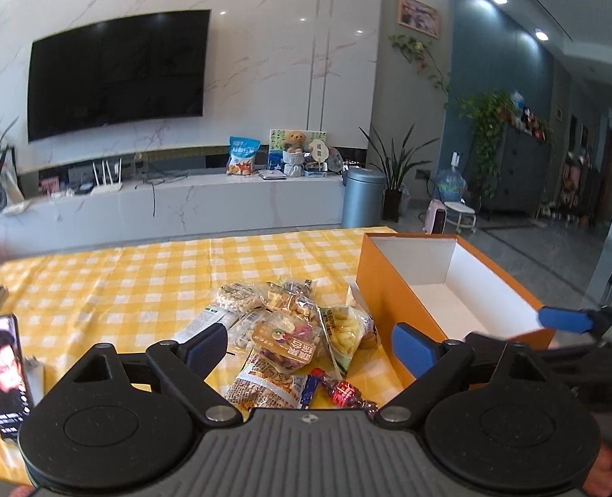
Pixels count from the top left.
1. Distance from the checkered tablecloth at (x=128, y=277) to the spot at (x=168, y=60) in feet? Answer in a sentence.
That's roughly 4.8 ft.
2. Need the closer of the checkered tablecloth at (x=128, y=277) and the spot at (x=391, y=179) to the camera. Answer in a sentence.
It looks like the checkered tablecloth at (x=128, y=277) is nearer.
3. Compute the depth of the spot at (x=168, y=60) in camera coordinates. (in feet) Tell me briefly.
Depth: 4.3 ft.
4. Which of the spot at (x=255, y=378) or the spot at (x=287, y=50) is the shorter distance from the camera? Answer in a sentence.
The spot at (x=255, y=378) is closest.
